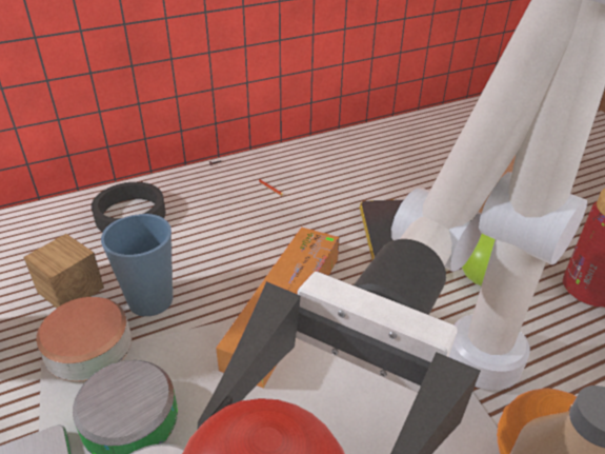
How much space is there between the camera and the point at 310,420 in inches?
9.92

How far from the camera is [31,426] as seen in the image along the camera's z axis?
1.559 feet

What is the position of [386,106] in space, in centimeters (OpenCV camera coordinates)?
(15.5, -22.2, 103.7)

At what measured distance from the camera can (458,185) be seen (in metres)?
0.417

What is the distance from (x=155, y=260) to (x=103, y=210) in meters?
0.236

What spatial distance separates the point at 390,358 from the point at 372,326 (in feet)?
0.073

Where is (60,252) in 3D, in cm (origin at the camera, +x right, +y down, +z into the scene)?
(-26.1, 2.7, 58.3)

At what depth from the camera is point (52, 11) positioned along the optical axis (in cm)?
69.3

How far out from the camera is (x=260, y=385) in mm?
509

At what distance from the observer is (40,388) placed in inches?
19.88

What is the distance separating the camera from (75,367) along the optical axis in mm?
495

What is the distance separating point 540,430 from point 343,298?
0.137m

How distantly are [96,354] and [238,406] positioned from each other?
292mm

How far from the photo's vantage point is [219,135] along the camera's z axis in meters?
0.906
